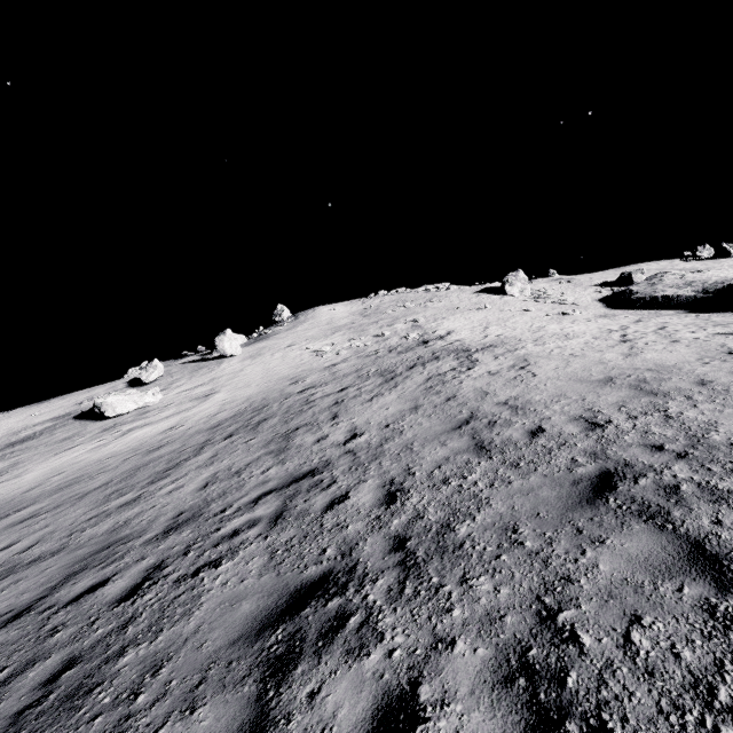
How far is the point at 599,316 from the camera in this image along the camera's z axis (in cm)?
3008

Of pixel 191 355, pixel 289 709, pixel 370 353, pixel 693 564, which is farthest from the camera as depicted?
pixel 191 355

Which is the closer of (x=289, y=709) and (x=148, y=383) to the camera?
(x=289, y=709)

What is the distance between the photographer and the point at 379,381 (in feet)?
52.4

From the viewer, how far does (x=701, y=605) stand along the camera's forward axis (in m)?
2.81

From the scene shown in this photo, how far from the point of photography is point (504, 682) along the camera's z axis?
2637 mm

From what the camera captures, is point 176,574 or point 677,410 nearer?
point 176,574

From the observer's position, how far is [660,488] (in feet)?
14.6

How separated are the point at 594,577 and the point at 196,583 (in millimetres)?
5047

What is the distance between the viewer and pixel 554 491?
504 cm

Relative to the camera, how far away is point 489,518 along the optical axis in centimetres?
484

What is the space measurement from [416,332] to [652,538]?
28522mm

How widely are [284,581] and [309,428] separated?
7.27 meters

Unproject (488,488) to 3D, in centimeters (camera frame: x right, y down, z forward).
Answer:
(189, 189, 568)

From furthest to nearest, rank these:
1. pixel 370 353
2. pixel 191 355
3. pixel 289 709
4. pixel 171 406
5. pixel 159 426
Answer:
1. pixel 191 355
2. pixel 370 353
3. pixel 171 406
4. pixel 159 426
5. pixel 289 709

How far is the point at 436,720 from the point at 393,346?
2546 centimetres

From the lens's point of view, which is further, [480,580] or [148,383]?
[148,383]

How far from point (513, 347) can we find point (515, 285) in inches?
1212

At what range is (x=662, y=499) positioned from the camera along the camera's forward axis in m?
4.22

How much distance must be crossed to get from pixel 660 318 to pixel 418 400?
23.1m

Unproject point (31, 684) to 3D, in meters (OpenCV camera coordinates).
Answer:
(-3.75, 3.55, 4.10)

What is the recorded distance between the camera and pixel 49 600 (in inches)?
236

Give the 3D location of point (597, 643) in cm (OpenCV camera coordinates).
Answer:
(172, 206, 273)
